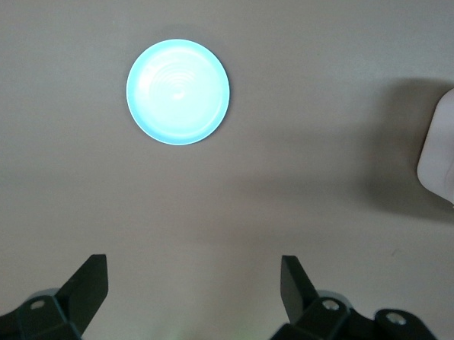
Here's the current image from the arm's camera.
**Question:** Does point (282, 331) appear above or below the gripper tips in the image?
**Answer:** Below.

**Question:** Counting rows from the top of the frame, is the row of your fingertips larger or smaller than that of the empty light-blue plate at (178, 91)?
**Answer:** Larger.

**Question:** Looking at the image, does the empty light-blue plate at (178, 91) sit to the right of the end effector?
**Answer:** no

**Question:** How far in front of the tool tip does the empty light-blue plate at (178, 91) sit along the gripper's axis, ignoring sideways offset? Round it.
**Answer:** About 39 cm.

